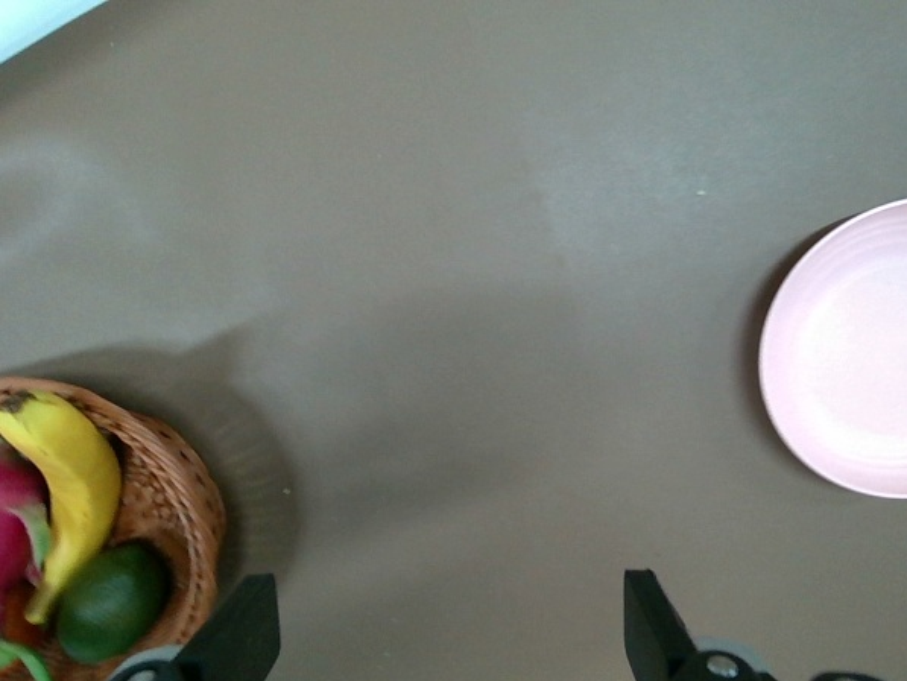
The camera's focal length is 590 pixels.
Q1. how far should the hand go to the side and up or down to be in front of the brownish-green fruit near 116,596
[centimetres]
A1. left 25.2 centimeters, down 13.1 centimeters

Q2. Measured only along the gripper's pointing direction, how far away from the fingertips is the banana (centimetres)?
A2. about 18.8 centimeters

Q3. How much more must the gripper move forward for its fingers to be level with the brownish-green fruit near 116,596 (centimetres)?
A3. about 23.8 centimeters

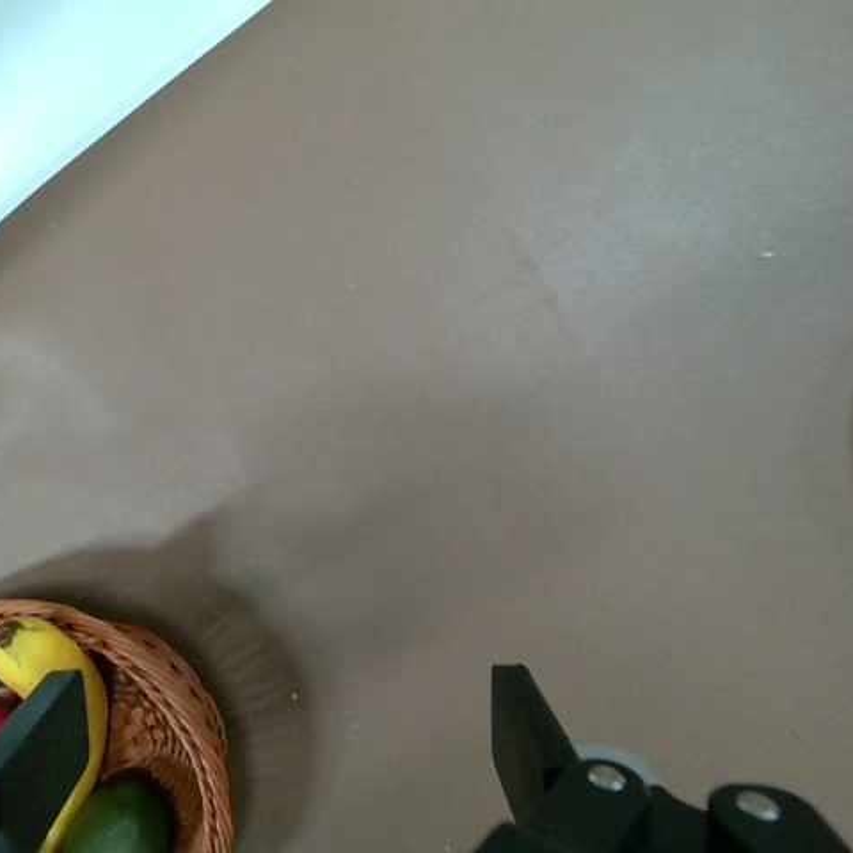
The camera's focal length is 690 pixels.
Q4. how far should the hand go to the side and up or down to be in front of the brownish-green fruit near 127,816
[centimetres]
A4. left 11.5 centimeters, down 20.7 centimeters

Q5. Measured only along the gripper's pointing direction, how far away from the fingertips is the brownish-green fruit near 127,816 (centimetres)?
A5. about 23.4 centimeters

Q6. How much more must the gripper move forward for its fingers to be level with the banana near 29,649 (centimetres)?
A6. about 18.1 centimeters

